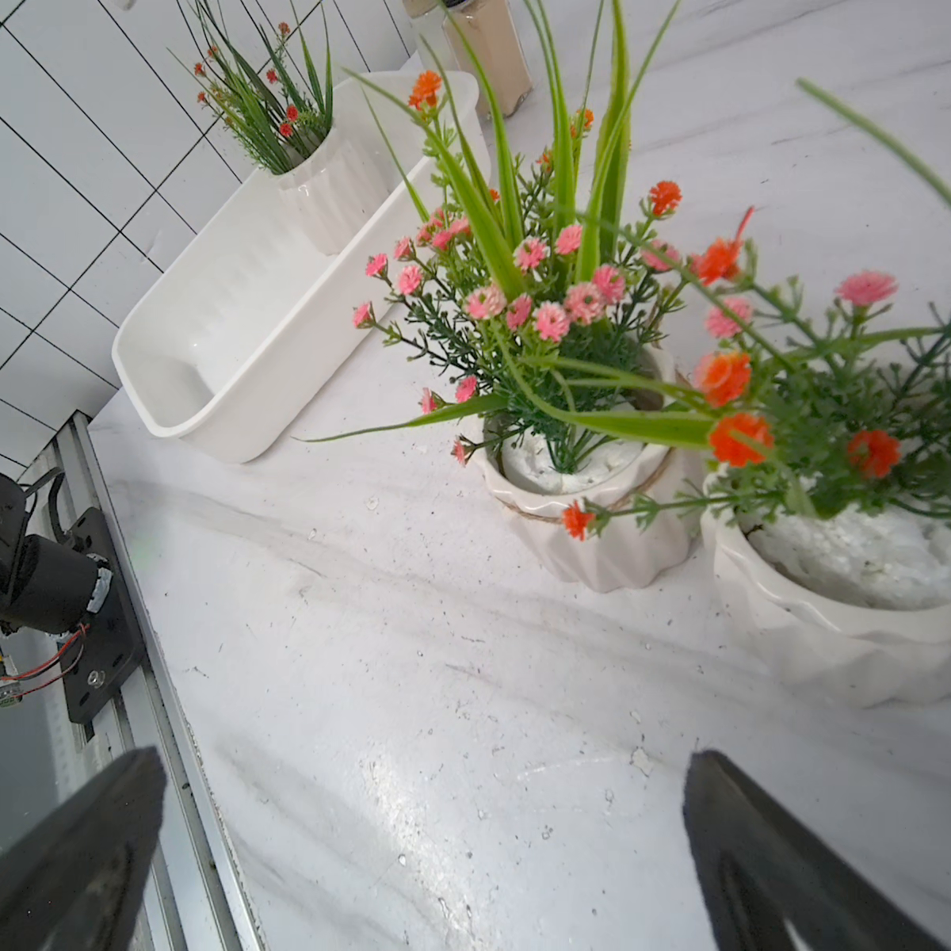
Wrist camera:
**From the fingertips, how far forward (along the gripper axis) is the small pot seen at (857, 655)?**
50 millimetres.

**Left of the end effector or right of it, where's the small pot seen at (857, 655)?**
Right.

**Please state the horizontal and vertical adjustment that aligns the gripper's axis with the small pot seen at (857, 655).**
121 millimetres to the right, then 21 millimetres down.

